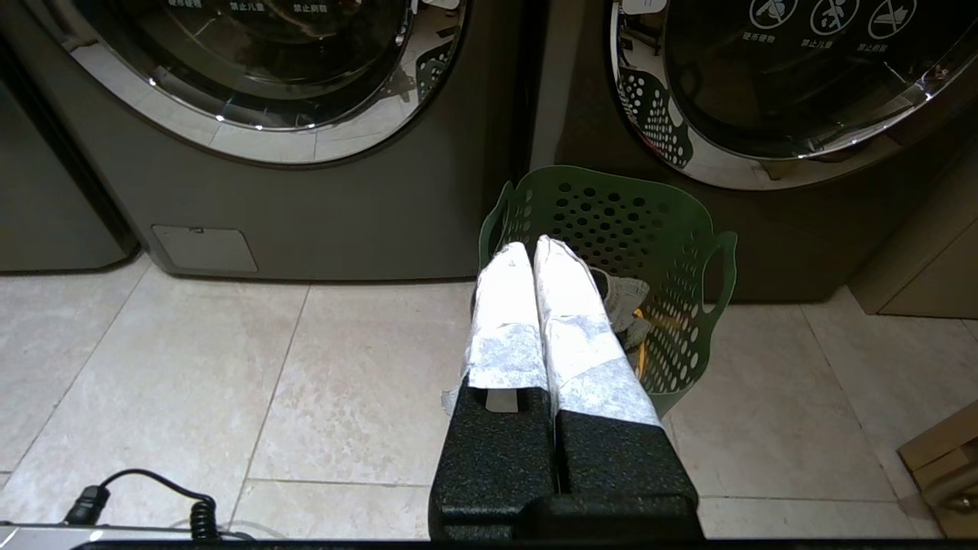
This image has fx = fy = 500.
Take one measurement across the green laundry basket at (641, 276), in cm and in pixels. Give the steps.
True size ≈ 35.2 cm
Endpoints: (523, 178), (711, 334)
Size in the image = √((711 − 523)² + (334 − 178)²) = 244 px
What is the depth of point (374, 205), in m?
0.849
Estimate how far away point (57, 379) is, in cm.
82.5
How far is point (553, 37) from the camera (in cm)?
65.6
